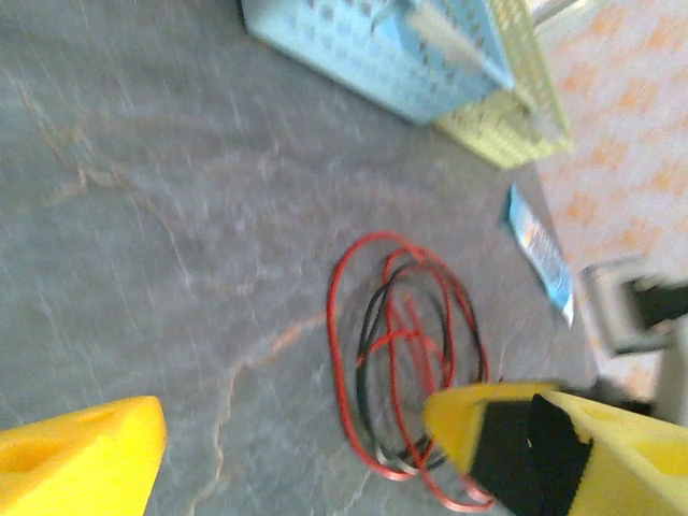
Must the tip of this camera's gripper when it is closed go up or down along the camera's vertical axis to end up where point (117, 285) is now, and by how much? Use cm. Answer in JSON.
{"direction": "up", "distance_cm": 2.5}

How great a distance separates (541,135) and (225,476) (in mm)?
420

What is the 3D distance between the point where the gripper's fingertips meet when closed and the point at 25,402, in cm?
9.7

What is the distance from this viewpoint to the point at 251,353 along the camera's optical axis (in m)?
0.18

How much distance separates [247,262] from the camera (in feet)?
0.64

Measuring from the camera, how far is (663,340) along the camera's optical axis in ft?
0.55

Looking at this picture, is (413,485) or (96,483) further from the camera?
(413,485)

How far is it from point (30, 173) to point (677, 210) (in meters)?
0.76

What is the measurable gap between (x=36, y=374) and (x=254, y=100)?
0.552 ft

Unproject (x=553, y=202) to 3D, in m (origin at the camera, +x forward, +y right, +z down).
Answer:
(0.720, 0.367, -0.097)

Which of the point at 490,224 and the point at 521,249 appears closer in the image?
the point at 490,224

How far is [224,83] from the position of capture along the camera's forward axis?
0.22 m

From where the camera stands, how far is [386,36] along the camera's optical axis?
0.25m

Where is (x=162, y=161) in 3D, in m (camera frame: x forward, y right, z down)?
(0.179, -0.075, -0.041)

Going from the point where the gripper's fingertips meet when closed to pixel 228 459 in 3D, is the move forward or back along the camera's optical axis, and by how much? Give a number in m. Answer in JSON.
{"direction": "forward", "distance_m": 0.068}

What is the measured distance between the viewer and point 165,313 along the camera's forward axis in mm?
161

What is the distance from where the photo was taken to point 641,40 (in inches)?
25.76

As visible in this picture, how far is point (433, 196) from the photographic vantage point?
0.36 metres

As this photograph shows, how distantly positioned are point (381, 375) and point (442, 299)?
0.338ft

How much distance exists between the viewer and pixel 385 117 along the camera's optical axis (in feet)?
1.12

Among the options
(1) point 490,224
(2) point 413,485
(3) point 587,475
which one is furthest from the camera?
(1) point 490,224

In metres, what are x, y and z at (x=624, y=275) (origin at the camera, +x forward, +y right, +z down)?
(0.176, 0.120, 0.007)

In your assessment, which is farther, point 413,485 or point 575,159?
point 575,159

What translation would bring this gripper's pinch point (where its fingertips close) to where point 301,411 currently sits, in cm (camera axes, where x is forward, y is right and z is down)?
(10.1, -1.8, 3.5)

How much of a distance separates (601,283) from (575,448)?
13.0 centimetres

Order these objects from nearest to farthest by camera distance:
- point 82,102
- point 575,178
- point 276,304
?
point 82,102 < point 276,304 < point 575,178

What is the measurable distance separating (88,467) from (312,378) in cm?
13.9
